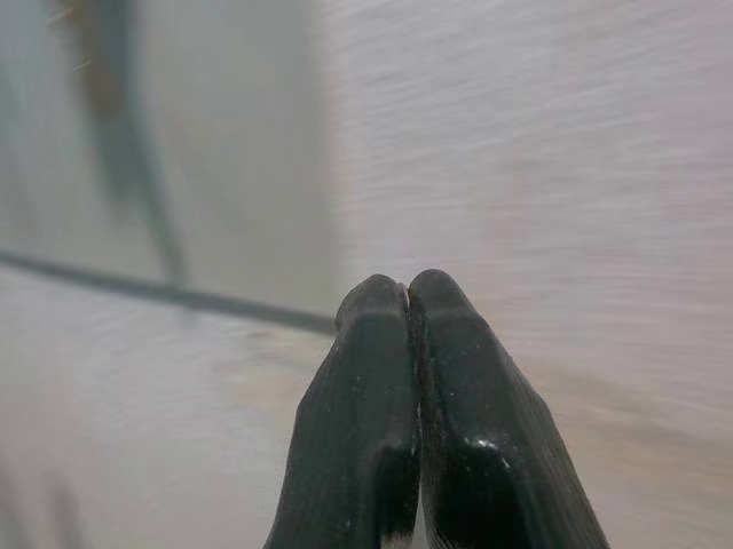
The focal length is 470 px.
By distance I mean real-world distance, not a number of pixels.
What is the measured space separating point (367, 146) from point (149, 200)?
7.7 cm

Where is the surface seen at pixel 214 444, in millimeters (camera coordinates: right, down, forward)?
(-64, 74, 193)

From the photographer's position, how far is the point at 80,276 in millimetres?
180

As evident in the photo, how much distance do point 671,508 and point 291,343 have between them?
0.110 metres

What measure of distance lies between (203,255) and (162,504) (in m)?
0.164

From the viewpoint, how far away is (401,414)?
6.0cm

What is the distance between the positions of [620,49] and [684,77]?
1.1 cm

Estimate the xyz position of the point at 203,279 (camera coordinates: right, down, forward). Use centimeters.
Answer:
(-5.3, 0.4, 15.1)

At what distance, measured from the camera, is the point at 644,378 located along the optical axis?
104 mm

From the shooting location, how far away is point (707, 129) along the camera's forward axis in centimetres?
8.1

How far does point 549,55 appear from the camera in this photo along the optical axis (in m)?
0.086

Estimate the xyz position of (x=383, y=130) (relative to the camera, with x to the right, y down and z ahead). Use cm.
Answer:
(0.4, -3.1, 10.6)

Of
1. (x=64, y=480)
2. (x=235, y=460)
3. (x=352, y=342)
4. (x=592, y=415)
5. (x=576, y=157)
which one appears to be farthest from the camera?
(x=64, y=480)

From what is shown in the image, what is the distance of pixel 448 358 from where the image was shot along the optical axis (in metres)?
0.066

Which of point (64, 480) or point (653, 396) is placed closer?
point (653, 396)

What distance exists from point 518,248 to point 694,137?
3.7 centimetres

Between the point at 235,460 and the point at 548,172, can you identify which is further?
the point at 235,460

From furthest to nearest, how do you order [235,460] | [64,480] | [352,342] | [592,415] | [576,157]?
[64,480] → [235,460] → [592,415] → [576,157] → [352,342]

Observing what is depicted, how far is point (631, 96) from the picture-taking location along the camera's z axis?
0.273ft

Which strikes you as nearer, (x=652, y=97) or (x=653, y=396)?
(x=652, y=97)

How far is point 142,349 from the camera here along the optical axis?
0.186 m

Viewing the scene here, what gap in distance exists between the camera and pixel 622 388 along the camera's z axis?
0.107m
